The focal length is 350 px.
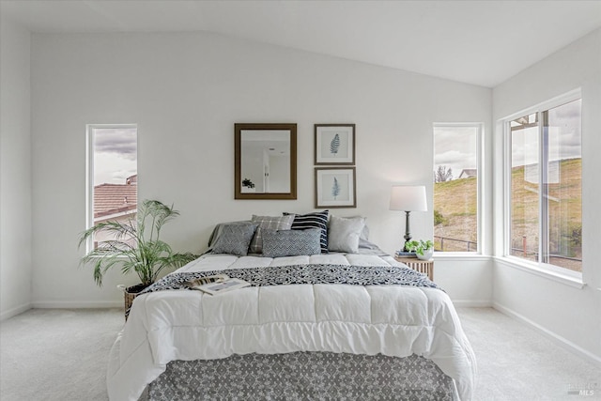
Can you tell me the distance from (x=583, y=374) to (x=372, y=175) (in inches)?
97.1

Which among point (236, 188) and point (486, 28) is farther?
point (236, 188)

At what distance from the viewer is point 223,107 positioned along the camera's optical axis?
4.01 meters

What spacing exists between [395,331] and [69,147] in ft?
13.1

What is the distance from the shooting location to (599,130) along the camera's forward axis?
2607mm

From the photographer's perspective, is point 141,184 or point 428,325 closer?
point 428,325

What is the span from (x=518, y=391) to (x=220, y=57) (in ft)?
13.3

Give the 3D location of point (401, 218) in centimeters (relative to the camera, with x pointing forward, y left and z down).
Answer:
(406, -116, 20)

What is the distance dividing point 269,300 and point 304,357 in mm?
361

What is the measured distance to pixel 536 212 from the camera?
135 inches

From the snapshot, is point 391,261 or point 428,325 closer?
point 428,325

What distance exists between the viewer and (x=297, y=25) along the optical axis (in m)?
3.50

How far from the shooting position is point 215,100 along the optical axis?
401cm

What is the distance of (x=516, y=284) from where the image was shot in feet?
11.7

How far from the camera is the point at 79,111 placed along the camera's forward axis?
4020 mm

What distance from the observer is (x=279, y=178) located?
4.03m

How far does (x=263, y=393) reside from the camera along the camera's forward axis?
1952 millimetres

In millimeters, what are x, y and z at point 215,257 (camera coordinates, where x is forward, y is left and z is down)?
(3170, 760, 513)

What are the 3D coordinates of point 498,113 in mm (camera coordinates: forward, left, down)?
(3930, -2193, -969)

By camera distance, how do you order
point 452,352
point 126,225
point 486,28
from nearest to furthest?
point 452,352 < point 486,28 < point 126,225

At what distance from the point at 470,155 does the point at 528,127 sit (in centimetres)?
71

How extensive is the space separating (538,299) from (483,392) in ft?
4.78

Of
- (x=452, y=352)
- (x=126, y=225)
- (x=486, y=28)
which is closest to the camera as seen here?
(x=452, y=352)
